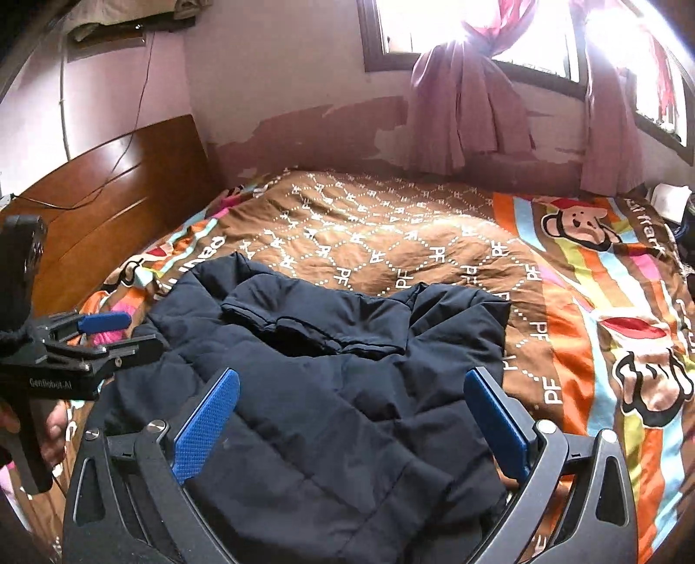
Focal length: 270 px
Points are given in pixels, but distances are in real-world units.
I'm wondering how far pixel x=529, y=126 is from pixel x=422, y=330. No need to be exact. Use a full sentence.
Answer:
The direct distance between pixel x=422, y=330 and pixel x=529, y=126 works out to 95 centimeters.
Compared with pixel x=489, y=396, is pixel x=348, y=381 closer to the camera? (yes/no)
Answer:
no
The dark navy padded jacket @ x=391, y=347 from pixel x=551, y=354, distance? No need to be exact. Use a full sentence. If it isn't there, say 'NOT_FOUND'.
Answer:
The vector from the dark navy padded jacket @ x=391, y=347 to pixel x=551, y=354 has a length of 20 centimeters.
